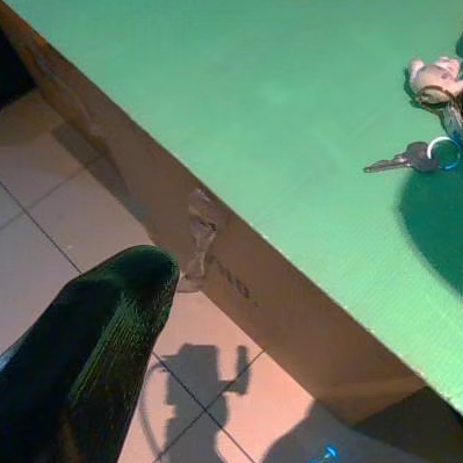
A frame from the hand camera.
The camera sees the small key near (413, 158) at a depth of 32.6 centimeters.
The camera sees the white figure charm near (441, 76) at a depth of 33.7 centimeters.
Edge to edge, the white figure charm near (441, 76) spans 3.6 centimeters.
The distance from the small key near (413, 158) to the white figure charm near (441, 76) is 6.8 centimeters.
